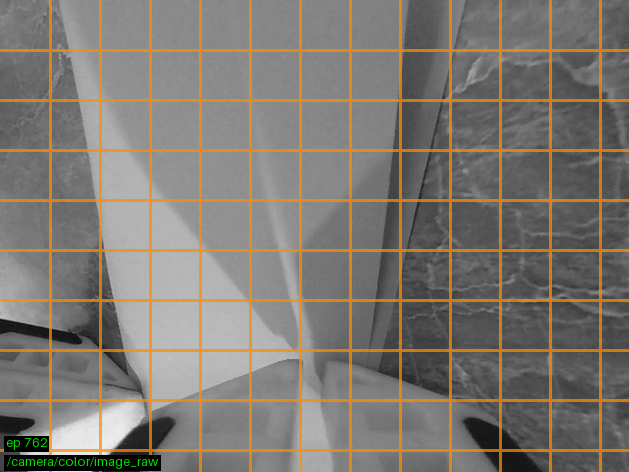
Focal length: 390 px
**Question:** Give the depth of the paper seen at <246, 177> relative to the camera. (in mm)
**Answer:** 90 millimetres

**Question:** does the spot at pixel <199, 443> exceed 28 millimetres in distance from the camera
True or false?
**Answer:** true

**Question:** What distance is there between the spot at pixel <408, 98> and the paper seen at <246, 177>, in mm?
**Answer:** 42 millimetres

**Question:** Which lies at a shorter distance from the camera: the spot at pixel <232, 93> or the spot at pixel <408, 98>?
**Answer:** the spot at pixel <408, 98>

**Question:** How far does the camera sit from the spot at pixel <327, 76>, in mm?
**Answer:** 72 millimetres

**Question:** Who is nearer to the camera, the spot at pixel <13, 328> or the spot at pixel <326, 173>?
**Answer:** the spot at pixel <326, 173>

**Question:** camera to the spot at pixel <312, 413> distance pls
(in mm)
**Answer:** 98 millimetres

